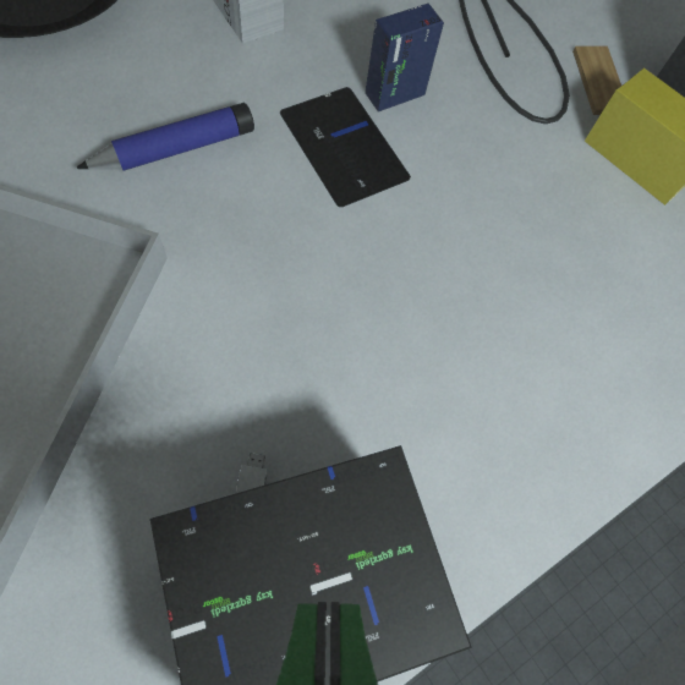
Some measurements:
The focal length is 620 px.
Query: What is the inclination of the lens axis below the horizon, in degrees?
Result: 66
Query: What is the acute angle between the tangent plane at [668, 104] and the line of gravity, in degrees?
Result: 90
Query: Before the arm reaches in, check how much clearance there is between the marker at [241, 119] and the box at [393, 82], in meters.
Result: 0.083
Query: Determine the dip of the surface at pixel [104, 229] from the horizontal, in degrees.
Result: 90
